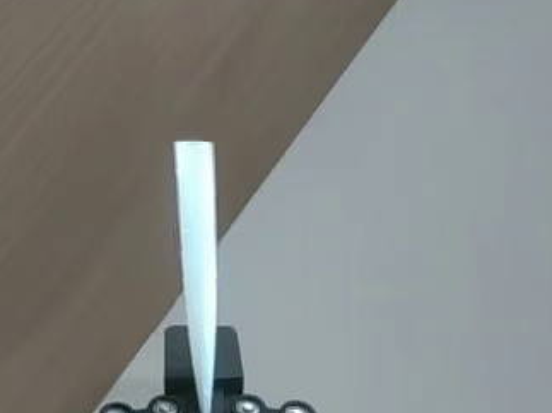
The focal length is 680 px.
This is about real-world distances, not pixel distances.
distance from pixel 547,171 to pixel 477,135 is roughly 79 millimeters
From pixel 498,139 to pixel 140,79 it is 473 millimeters.
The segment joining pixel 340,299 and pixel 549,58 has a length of 352 millimeters.
